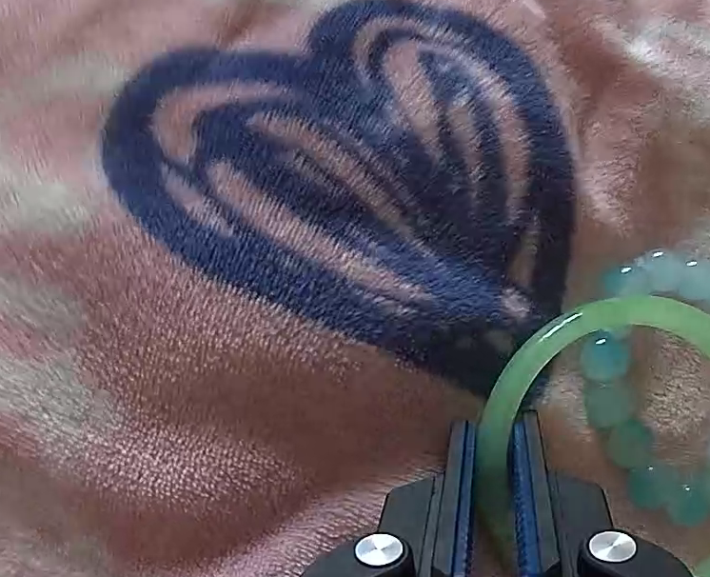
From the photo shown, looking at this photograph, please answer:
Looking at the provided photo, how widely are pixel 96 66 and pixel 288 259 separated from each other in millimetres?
81

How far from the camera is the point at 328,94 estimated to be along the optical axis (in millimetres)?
145

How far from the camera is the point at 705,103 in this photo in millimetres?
160

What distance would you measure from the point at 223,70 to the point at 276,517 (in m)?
0.109

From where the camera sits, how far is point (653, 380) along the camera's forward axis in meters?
0.130

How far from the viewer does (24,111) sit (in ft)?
0.443

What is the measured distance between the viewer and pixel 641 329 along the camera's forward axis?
0.442ft

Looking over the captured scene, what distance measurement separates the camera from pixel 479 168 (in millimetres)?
142

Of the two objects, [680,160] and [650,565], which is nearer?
[650,565]

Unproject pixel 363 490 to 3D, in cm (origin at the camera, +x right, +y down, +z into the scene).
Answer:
(0.1, 4.0, 11.2)

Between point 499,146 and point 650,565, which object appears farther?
point 499,146

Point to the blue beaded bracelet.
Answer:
(682,501)

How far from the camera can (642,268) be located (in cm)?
14.0

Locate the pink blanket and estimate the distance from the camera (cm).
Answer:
[16, 406], 10.8 cm

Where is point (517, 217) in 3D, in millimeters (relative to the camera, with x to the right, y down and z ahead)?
(39, -18, 139)

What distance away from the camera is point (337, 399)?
0.117m

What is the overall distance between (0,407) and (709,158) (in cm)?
20.2

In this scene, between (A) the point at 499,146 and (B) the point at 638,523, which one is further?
(A) the point at 499,146

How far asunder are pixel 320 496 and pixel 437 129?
0.305 feet
